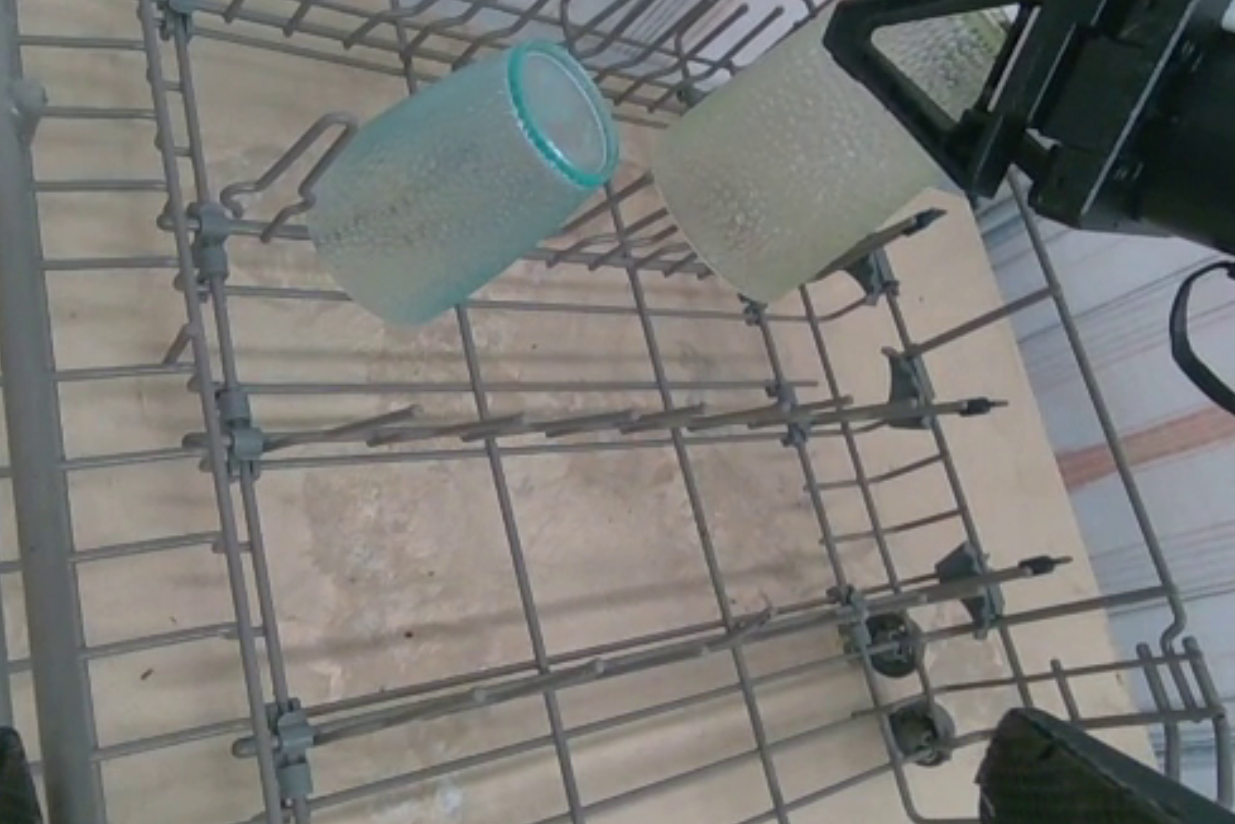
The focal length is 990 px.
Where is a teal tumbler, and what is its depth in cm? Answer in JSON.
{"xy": [455, 180], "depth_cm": 33.1}
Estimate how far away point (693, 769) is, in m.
0.451
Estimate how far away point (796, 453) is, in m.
0.573
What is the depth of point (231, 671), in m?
0.352
